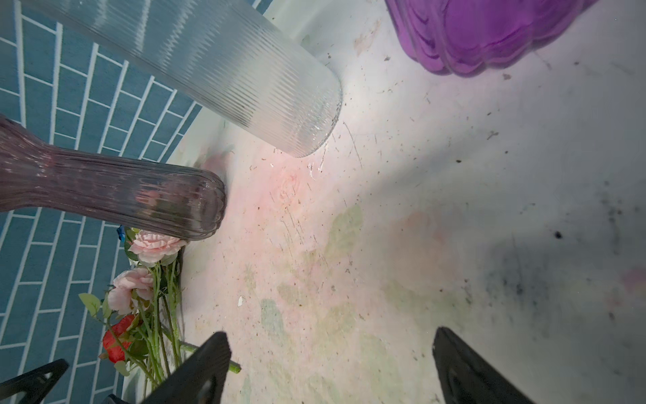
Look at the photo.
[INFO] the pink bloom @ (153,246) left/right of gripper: left
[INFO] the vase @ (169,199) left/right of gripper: left
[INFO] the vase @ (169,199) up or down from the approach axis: down
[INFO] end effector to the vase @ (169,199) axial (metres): 0.208
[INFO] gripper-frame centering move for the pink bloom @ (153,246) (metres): left 0.284, down 0.130
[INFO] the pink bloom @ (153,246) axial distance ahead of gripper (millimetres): 242
